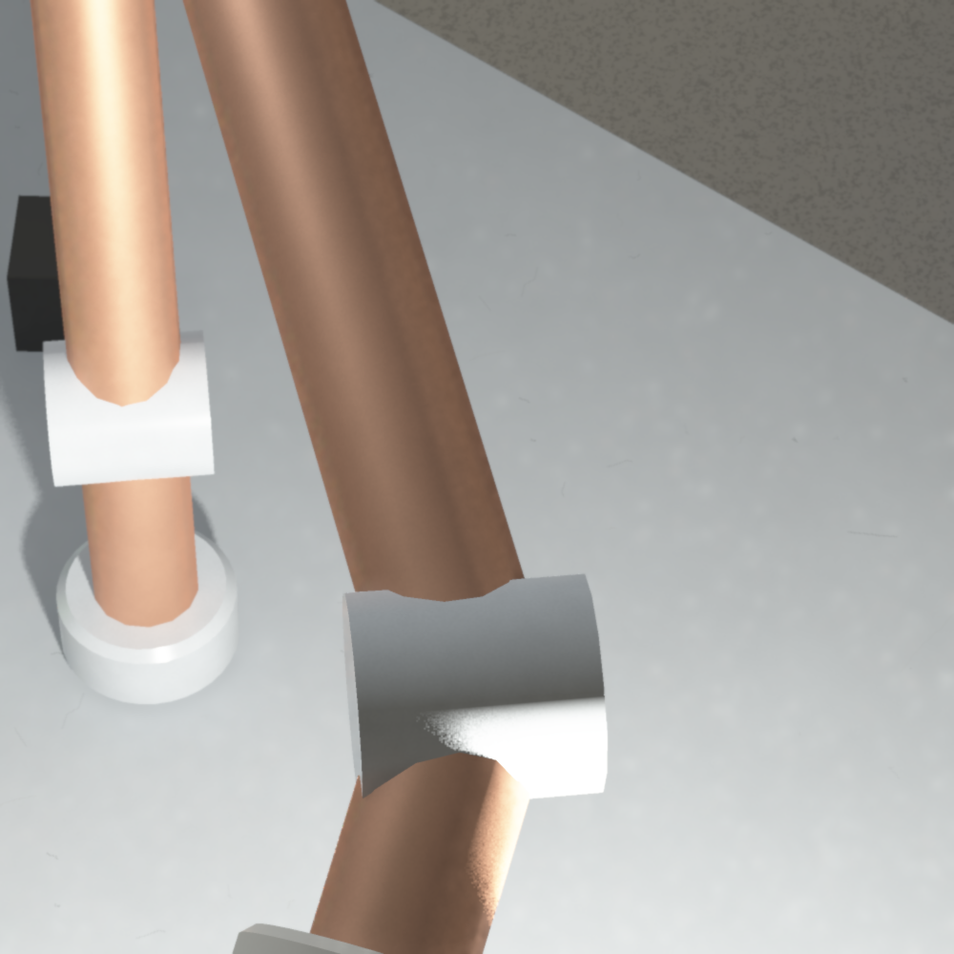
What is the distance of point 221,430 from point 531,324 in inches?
5.76

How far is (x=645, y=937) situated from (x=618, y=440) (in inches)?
9.72

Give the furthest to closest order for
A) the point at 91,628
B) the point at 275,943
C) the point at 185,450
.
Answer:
the point at 91,628 > the point at 185,450 > the point at 275,943

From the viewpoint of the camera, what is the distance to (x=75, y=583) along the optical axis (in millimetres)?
1388

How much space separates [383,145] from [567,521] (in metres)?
0.571

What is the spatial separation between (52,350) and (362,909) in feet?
1.637

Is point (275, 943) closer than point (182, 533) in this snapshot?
Yes

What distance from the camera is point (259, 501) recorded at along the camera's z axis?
146.1 centimetres

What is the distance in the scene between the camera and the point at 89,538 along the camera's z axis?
1.351 m

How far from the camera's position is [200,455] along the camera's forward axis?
4.225 feet

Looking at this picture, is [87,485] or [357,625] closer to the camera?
[357,625]

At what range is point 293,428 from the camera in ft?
4.876

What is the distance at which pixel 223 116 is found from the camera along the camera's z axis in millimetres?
905

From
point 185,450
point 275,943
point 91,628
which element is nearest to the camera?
point 275,943

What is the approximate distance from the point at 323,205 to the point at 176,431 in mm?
409

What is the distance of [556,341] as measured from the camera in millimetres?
1520

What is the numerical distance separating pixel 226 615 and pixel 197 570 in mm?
22

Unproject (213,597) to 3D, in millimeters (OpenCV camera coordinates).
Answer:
(-105, 48, 1384)

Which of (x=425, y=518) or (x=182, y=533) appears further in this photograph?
(x=182, y=533)

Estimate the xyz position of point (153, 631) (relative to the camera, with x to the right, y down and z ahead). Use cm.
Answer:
(-12.7, 6.1, 137.3)

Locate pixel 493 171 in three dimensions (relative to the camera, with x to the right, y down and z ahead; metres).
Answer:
(0.008, -0.139, 1.585)

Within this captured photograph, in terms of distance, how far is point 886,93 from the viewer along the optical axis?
113.70 inches

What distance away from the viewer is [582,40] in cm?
292.3
